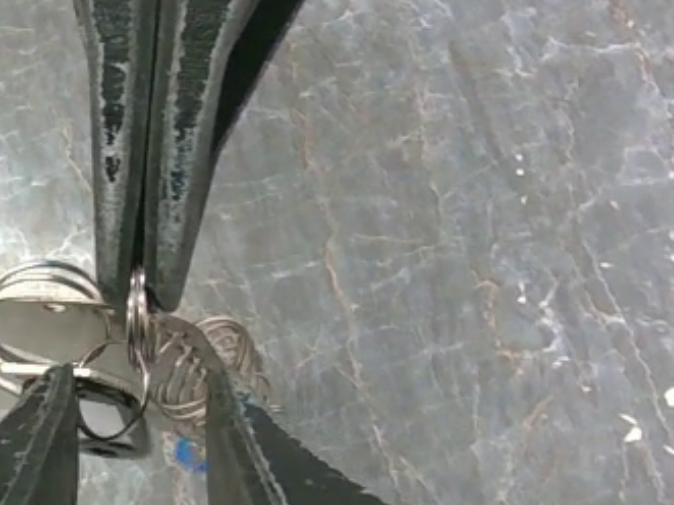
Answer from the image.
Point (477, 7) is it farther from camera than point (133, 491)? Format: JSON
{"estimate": true}
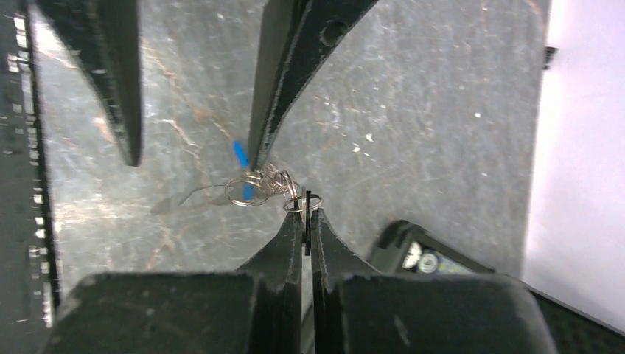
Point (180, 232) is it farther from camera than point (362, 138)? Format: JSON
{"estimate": false}
